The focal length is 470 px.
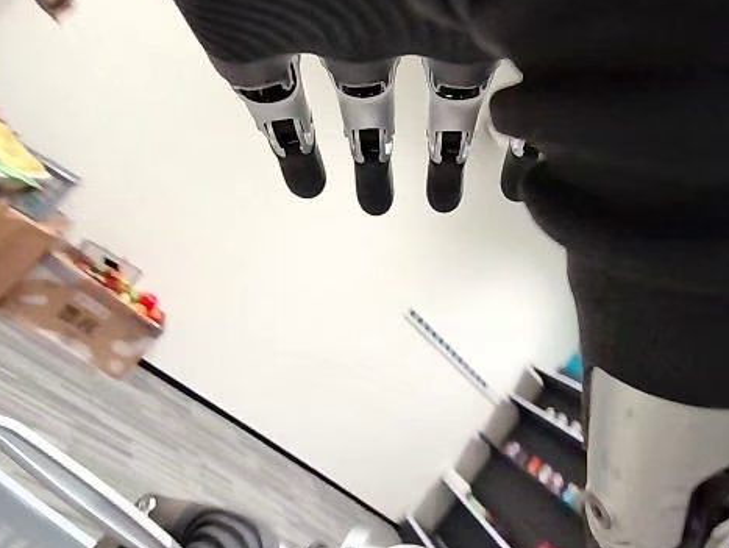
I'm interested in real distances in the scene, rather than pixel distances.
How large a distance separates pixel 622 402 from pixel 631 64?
0.069 meters

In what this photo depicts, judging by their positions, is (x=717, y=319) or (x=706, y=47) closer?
(x=706, y=47)

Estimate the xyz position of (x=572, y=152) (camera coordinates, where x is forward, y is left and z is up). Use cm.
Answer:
(7.3, -3.3, 1.9)

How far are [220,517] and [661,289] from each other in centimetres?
26.0

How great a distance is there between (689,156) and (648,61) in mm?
13

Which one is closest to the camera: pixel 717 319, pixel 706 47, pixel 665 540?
pixel 706 47

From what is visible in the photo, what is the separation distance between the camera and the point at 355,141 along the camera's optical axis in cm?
18.9

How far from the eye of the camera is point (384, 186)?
8.12 inches

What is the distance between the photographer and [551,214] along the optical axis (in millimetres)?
86

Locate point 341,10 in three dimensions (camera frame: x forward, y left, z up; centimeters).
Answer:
(9.3, 0.4, 4.8)

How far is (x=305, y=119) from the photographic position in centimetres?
16.8

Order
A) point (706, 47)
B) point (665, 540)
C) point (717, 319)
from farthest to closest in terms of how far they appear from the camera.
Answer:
point (665, 540) > point (717, 319) > point (706, 47)

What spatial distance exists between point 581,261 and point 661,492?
0.063 metres

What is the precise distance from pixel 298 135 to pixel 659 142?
0.423 feet

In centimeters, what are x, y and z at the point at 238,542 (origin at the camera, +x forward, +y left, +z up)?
(25.0, 6.7, -14.3)

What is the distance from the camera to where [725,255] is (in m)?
0.066

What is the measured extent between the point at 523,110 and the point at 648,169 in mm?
22

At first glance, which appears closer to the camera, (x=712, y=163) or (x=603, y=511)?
(x=712, y=163)

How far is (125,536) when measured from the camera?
240 millimetres

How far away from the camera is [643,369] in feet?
0.293

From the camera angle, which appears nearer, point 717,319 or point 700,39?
point 700,39

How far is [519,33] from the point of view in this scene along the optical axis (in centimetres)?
6.8

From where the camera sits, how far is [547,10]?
63 mm
